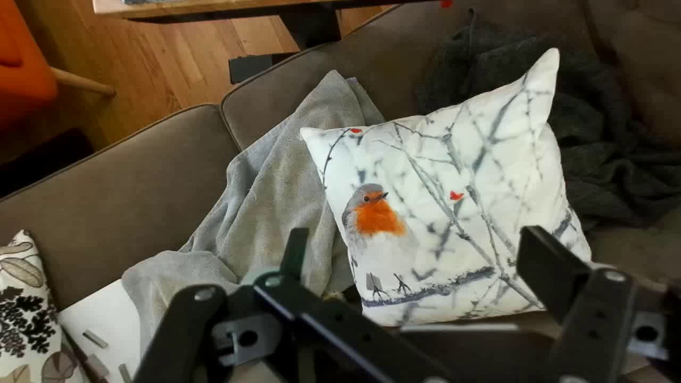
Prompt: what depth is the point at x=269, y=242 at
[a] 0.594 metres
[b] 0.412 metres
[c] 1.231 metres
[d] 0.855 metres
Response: [d]

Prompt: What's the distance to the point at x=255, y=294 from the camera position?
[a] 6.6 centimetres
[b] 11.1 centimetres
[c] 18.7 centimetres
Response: [b]

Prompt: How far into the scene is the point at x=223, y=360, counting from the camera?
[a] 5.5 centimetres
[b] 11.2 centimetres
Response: [b]

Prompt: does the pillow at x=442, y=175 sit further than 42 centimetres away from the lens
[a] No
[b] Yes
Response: [b]

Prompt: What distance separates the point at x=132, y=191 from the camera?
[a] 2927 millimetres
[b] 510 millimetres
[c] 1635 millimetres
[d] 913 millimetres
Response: [d]

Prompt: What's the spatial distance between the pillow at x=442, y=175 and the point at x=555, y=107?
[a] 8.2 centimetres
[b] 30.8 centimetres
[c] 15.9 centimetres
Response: [b]

